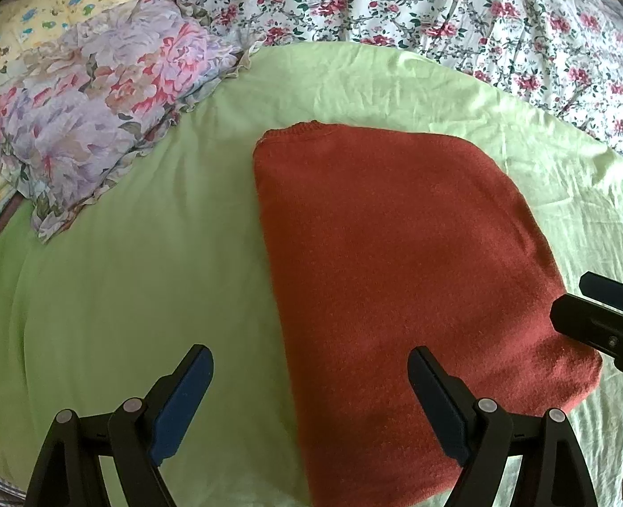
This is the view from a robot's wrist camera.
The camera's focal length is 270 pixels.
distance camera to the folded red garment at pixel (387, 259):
7 in
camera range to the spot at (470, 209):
8 in
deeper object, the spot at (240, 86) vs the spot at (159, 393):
the spot at (240, 86)
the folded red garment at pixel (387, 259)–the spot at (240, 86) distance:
14 in
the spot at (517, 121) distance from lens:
13 in
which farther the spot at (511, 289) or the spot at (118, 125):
the spot at (118, 125)
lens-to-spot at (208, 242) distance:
9 in
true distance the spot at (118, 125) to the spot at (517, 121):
23 in
